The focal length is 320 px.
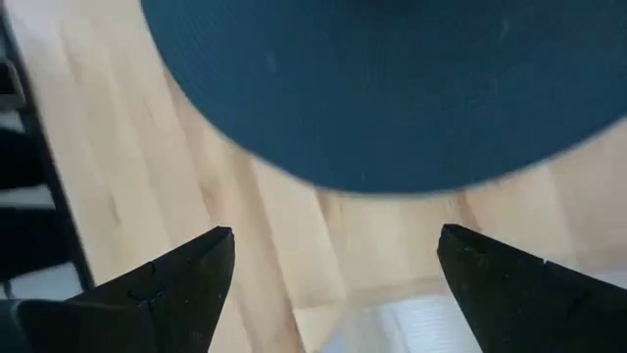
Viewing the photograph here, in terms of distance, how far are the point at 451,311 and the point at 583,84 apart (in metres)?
0.154

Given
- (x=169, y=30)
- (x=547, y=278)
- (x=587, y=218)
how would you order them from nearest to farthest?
(x=547, y=278)
(x=587, y=218)
(x=169, y=30)

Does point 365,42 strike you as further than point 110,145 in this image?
No

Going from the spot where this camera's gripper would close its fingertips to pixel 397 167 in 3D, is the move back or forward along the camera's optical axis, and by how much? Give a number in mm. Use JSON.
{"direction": "forward", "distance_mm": 95}

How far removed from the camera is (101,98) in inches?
10.66

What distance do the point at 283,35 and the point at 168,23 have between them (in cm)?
9.6

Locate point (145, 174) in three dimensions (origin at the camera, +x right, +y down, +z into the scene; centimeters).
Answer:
(-13.9, -0.3, 26.6)

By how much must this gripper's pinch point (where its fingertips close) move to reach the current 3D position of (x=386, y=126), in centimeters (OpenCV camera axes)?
(3.8, -5.2, 9.4)

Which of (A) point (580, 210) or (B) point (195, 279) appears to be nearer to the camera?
(B) point (195, 279)

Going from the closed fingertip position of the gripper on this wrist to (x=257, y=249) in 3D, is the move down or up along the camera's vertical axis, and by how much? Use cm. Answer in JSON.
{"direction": "down", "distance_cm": 3.7}

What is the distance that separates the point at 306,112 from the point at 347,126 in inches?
1.19

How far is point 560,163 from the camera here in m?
0.181

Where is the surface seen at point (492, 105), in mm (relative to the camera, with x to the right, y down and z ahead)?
(107, -43, 185)

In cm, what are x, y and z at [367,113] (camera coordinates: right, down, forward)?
(3.7, -4.2, 20.5)

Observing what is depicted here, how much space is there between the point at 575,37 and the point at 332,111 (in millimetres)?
139

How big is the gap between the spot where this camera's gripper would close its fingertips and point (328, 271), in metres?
0.130

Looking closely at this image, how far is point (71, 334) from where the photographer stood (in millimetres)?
41

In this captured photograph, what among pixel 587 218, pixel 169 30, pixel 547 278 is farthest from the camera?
pixel 169 30

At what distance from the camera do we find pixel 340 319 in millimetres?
232

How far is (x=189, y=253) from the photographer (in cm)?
7.8

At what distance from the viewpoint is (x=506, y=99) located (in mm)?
183

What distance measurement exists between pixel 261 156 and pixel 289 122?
33mm

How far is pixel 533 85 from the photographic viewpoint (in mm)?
178

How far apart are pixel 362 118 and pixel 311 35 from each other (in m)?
0.065

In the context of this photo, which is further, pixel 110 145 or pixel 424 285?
pixel 110 145

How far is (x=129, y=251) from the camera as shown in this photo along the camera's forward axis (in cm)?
28.2

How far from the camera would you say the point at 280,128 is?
22.4cm
